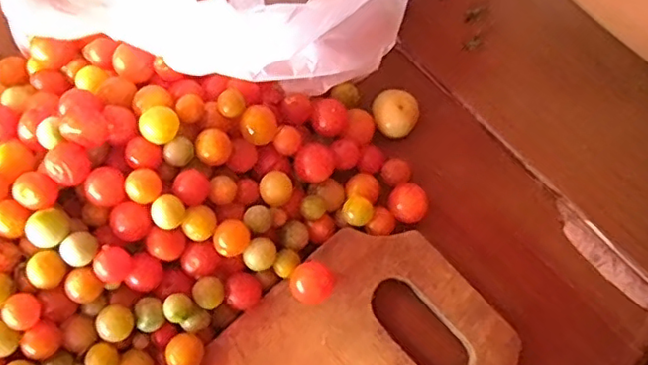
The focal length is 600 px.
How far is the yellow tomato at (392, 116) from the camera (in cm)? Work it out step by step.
Edges: (395, 89), (395, 138)
Physical span: about 2.9 cm
Span in the image = 138 - 89 = 49 px
Depth = focal length * physical span / span in the image = 600 * 2.9 / 49 = 35.5 cm
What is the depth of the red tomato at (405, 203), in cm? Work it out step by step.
Edges: (408, 182), (408, 224)
Physical span: about 2.4 cm
Span in the image = 224 - 182 = 42 px
Depth = focal length * physical span / span in the image = 600 * 2.4 / 42 = 34.3 cm
